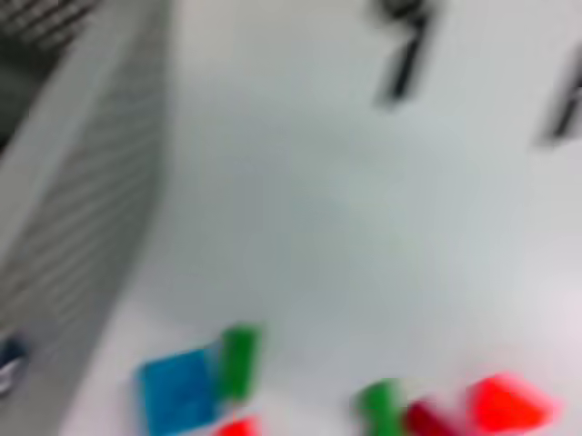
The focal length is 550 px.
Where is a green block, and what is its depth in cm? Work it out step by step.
Location: (241, 340)
Endpoints: (240, 401), (242, 324)
Apparent span = √((242 - 240)² + (401 - 324)²) = 77 px
Real span ≈ 3.3 cm
Distance from the camera = focal length · real span / apparent span = 550 · 3.3 / 77 = 23.6 cm
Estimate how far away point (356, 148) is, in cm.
31.0
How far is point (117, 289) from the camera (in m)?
0.226
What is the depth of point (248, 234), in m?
0.277
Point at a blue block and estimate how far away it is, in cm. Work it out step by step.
Location: (176, 385)
Endpoints: (142, 402), (215, 385)
Apparent span = √((215 - 142)² + (402 - 385)²) = 75 px
Real span ≈ 3.0 cm
Distance from the camera = focal length · real span / apparent span = 550 · 3.0 / 75 = 22.0 cm
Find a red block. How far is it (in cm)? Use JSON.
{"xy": [504, 404], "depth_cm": 25.9}
